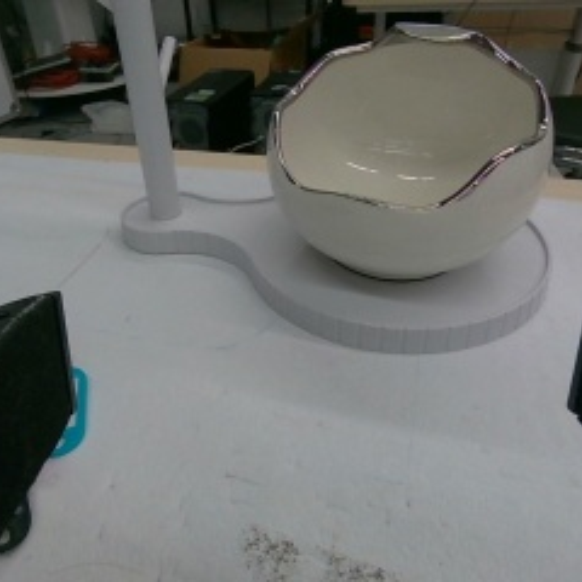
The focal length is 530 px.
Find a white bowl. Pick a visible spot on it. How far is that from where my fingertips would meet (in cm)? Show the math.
Where the fingertips would meet: pixel (305, 321), depth ≈ 11.2 cm
White bowl: pixel (413, 132), depth ≈ 29.5 cm
Forward = object depth - fingertip depth = 29.5 - 11.2 = 18.3 cm
Right of the fingertips ≈ 7.5 cm
Down from the fingertips ≈ -9.5 cm
Distance = √(forward² + right² + down²) = √(18.3² + 7.5² + (-9.5)²) = 21.9 cm
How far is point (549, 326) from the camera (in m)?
0.256
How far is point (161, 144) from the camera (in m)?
0.311
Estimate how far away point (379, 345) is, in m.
0.246
